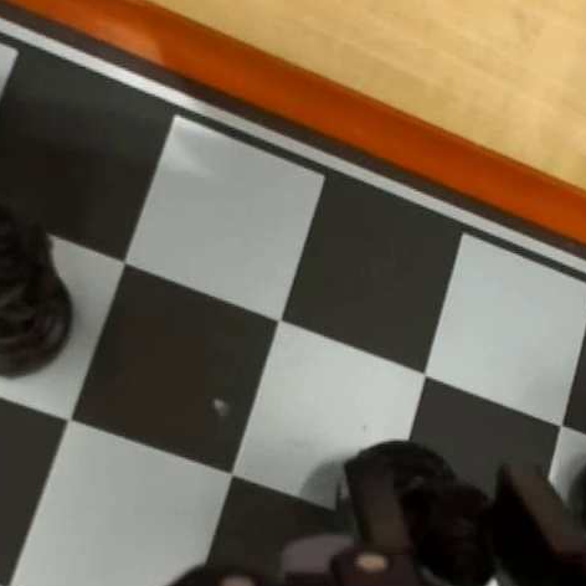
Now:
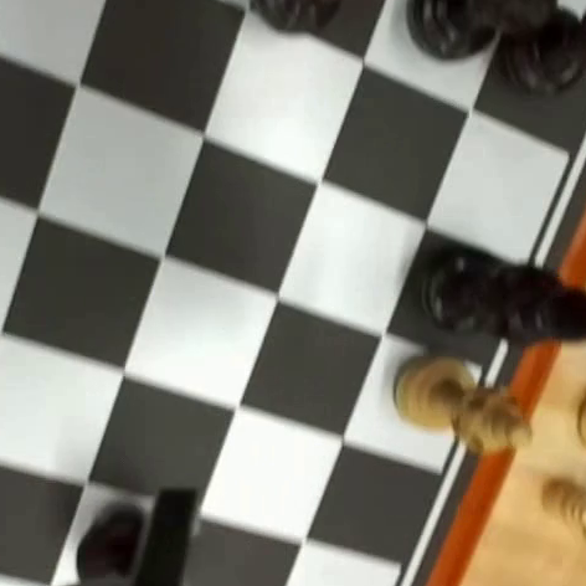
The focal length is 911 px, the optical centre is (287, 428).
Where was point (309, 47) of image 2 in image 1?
hidden
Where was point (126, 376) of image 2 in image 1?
out of view
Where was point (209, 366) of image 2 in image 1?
out of view
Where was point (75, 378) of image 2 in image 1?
out of view
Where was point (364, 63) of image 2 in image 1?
hidden
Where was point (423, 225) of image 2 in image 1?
out of view
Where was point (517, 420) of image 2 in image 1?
out of view
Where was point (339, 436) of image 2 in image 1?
out of view
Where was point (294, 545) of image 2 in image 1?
out of view
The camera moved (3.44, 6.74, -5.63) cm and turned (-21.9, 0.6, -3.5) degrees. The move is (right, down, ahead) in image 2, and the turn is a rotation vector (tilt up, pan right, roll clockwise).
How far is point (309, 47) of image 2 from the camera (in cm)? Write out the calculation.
In image 1: hidden, so can't triangulate
Estimated depth ≈ 28.0 cm
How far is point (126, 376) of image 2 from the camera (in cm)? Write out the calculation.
In image 1: out of view, so can't triangulate
Estimated depth ≈ 29.2 cm
